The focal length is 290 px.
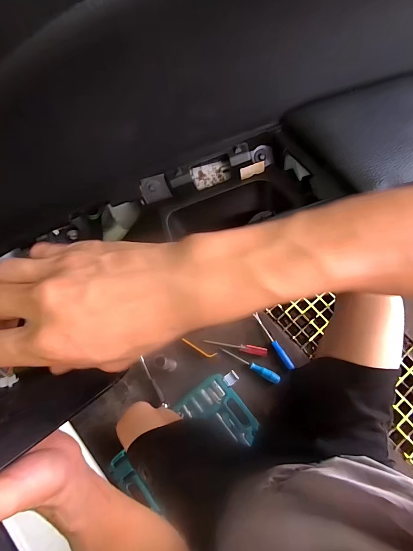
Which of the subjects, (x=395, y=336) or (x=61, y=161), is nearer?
(x=61, y=161)

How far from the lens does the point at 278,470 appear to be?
1.441 feet

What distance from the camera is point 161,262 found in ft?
0.598

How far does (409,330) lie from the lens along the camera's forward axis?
85.9 cm

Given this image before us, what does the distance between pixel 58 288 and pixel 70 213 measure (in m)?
0.115

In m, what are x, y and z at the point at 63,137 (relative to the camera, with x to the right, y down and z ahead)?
(-0.089, -0.085, 0.201)

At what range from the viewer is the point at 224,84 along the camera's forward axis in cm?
22.3

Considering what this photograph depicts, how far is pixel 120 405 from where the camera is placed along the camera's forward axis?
2.784 feet

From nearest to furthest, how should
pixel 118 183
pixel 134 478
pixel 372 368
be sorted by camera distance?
pixel 118 183
pixel 372 368
pixel 134 478

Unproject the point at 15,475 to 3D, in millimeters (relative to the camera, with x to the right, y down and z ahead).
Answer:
(-134, 142, 203)

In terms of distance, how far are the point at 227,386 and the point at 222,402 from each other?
0.046 meters

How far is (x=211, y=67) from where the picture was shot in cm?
21.2

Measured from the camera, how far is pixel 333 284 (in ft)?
0.546

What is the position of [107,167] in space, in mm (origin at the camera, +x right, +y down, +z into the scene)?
(-75, -80, 239)

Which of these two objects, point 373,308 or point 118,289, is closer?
point 118,289

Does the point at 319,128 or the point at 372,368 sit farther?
the point at 372,368

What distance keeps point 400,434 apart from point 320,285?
878 mm

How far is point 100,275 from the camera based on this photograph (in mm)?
177

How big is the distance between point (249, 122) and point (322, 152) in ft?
0.209

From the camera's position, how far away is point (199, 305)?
0.572ft

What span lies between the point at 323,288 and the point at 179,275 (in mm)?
85

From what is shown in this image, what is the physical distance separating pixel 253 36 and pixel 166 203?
0.427ft

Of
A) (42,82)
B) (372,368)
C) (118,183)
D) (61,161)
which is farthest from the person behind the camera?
(372,368)
